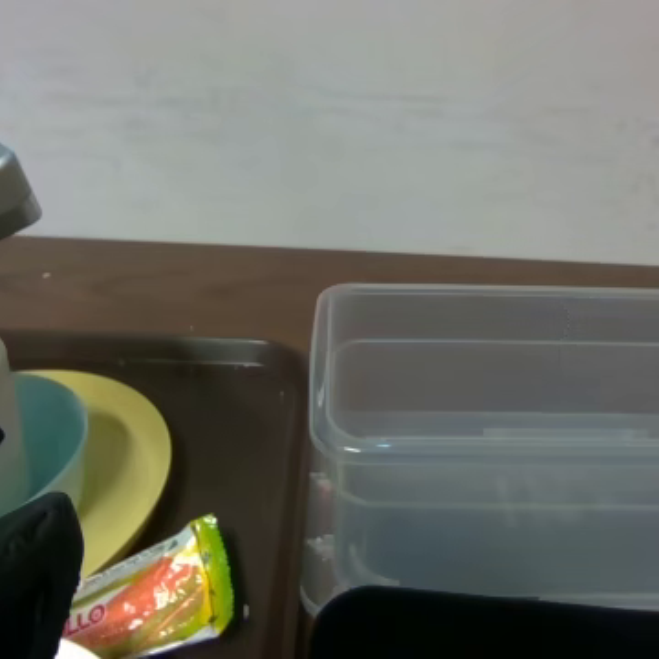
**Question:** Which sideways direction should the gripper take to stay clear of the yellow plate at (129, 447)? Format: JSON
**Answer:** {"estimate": "right"}

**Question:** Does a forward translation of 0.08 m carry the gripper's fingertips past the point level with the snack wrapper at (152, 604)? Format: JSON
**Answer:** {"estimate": false}

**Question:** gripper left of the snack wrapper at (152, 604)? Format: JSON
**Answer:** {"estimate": false}

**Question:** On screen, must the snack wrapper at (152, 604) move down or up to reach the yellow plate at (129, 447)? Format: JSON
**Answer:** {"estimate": "up"}

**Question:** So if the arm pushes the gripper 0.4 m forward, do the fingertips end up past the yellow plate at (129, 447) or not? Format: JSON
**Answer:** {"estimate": true}

